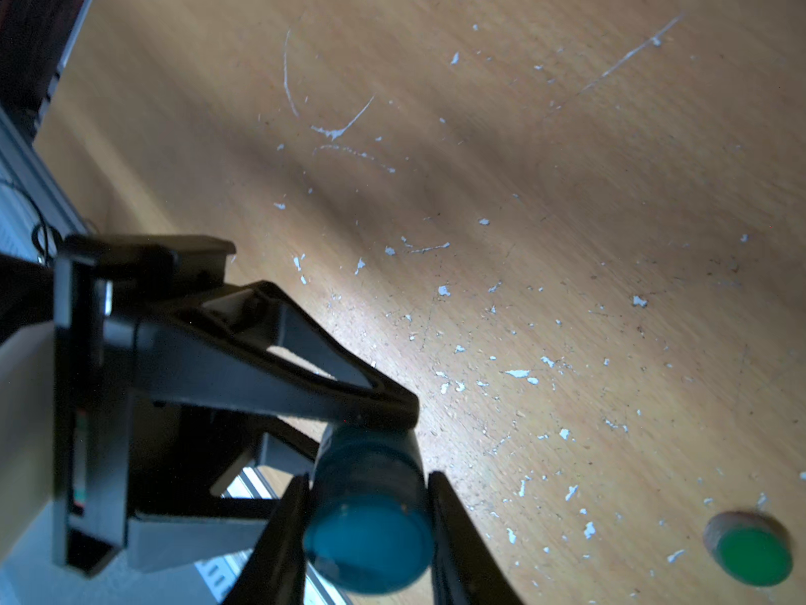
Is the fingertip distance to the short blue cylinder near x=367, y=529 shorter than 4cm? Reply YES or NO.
YES
